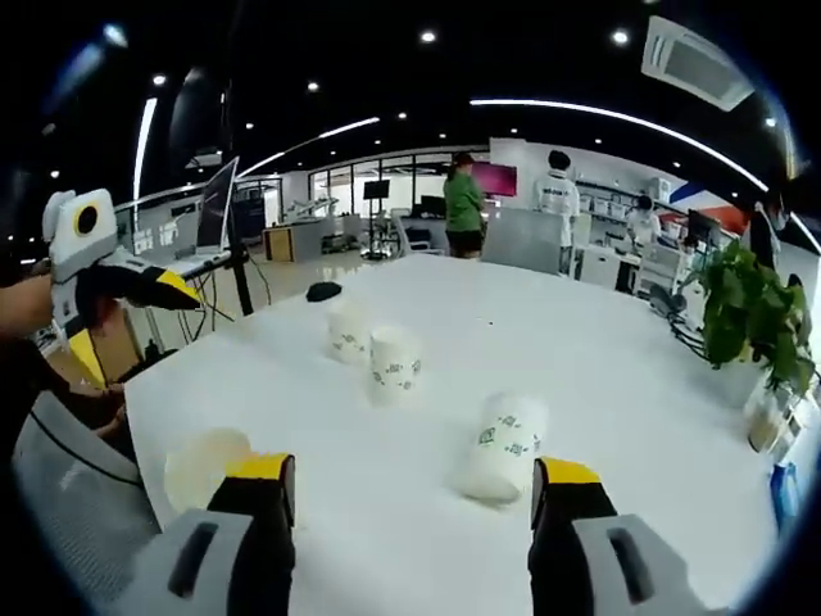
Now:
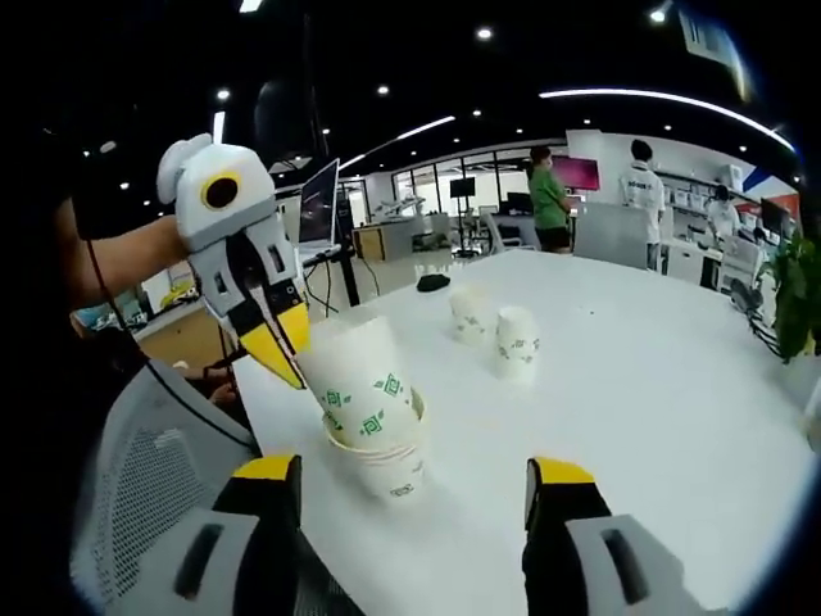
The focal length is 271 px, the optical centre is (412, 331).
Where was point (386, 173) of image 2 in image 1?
[304, 172]
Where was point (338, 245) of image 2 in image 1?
[227, 252]
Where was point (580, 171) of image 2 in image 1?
[499, 177]
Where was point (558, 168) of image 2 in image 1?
[478, 174]
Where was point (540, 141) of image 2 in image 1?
[462, 147]
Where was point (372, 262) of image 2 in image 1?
[278, 264]
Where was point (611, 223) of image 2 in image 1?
[523, 228]
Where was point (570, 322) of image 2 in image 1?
[464, 335]
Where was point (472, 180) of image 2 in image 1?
[387, 182]
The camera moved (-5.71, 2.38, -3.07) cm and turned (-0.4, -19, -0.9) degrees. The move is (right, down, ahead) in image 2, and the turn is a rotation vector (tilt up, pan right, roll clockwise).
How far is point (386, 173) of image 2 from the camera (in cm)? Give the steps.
Same point in image 1: (304, 172)
Lens distortion: too large to triangulate
Depth by eye: about 527.0 cm
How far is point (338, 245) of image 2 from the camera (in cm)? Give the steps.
Same point in image 1: (227, 252)
Lens distortion: too large to triangulate
Depth by eye: about 67.1 cm
